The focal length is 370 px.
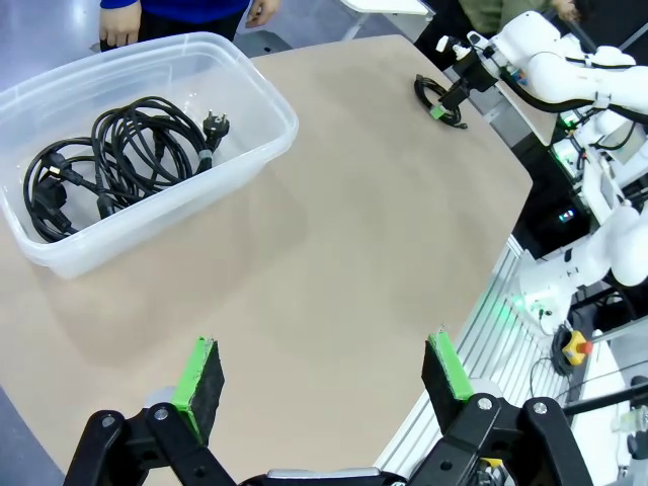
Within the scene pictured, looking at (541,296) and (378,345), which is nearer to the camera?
(378,345)

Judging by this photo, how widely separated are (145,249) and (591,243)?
0.964m

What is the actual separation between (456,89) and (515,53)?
0.160 meters

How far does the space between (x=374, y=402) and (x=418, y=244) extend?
27.4 cm

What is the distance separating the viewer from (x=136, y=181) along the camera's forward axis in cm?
34.7

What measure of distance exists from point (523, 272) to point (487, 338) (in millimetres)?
271

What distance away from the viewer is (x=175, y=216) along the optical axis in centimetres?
38.1

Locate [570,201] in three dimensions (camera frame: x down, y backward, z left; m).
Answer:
(-0.378, -2.439, -1.980)

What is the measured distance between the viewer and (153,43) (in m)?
0.365

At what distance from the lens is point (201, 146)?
0.412 metres

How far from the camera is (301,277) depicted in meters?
0.463

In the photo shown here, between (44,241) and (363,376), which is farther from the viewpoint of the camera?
(363,376)

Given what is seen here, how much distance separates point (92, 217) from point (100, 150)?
0.077 metres

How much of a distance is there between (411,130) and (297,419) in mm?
606

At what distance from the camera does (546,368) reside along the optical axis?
0.869 m

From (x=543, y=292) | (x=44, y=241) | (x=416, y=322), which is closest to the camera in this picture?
(x=44, y=241)

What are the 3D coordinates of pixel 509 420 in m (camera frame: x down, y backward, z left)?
(0.049, -0.087, -0.053)

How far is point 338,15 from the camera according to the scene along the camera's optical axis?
9.050ft

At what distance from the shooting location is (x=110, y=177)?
0.334 meters

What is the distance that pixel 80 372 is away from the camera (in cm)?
29.5

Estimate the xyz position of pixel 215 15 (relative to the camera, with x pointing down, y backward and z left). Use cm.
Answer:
(-54.4, -70.7, 24.9)

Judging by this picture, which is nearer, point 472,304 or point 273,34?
point 472,304

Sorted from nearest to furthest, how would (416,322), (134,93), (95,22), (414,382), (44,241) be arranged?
(44,241) → (134,93) → (414,382) → (416,322) → (95,22)
